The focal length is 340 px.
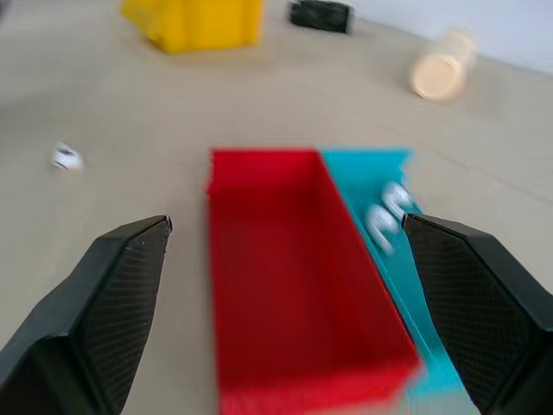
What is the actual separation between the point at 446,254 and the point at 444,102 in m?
0.43

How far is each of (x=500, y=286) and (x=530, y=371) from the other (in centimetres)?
1.4

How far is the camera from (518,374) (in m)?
0.06

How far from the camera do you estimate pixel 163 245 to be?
0.10 meters

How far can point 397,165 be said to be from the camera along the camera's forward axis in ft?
0.89

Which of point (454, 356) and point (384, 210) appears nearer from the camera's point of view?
point (454, 356)

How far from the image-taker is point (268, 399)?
141 mm

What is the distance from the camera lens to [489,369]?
65 mm

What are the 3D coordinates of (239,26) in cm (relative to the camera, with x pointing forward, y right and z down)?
(48.9, -4.7, -26.2)

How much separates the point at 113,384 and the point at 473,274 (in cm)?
7.5

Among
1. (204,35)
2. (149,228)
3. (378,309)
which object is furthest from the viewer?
(204,35)

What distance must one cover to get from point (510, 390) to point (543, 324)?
1.5 cm

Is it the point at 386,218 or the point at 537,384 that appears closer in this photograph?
the point at 537,384

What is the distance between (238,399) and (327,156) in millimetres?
167

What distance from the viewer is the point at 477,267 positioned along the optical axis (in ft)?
0.22

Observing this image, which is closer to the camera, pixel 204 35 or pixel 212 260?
pixel 212 260

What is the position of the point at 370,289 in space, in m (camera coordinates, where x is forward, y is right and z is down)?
(0.177, 0.051, 0.043)

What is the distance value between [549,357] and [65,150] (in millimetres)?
306

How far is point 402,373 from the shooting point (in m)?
0.15

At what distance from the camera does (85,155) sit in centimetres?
27.1

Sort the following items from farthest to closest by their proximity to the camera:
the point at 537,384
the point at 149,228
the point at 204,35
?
the point at 204,35 → the point at 149,228 → the point at 537,384

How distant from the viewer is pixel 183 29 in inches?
17.40

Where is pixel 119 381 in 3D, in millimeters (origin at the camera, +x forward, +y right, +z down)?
(67, -30, 35)
